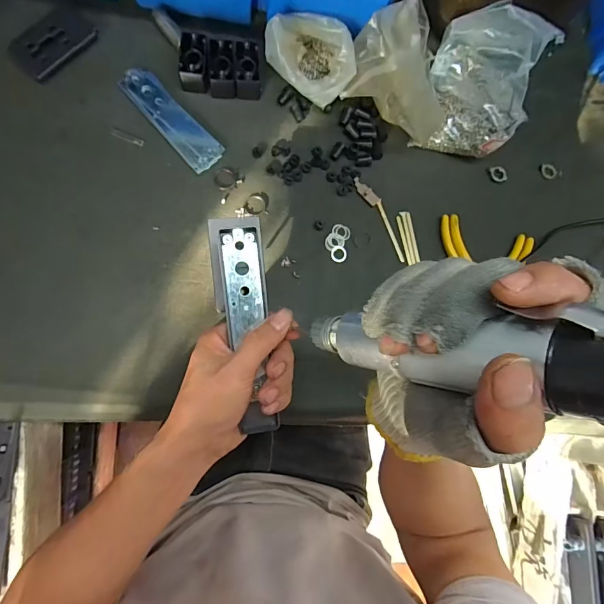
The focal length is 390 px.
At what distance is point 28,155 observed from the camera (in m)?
0.439

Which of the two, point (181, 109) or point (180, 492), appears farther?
point (181, 109)

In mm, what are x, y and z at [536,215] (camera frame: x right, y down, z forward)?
(303, -111, 515)

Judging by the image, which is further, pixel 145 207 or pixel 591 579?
pixel 591 579

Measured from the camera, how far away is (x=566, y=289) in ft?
0.508

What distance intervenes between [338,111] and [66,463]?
0.733 metres

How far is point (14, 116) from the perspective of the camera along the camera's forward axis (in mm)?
442

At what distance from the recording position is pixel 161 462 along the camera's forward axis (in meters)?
0.291

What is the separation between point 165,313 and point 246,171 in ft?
0.627

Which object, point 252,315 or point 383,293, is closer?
point 383,293

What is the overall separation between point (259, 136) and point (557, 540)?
701mm

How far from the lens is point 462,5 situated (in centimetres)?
47.0

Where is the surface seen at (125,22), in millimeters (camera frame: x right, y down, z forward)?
(-207, -327, 475)

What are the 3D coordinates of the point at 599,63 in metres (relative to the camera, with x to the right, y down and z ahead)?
(0.399, -0.319, 0.544)

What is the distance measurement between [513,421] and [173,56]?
0.526 m

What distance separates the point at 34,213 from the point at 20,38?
20.2cm

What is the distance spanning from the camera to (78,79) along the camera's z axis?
0.458m

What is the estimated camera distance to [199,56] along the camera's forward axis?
1.517 feet

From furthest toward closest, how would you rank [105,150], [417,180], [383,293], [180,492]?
[417,180] → [105,150] → [180,492] → [383,293]

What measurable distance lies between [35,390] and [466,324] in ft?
1.408

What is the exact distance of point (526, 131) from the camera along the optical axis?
0.527 m

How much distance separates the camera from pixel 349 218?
47.8 cm

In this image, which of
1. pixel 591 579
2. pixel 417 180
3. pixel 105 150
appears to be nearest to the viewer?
pixel 105 150
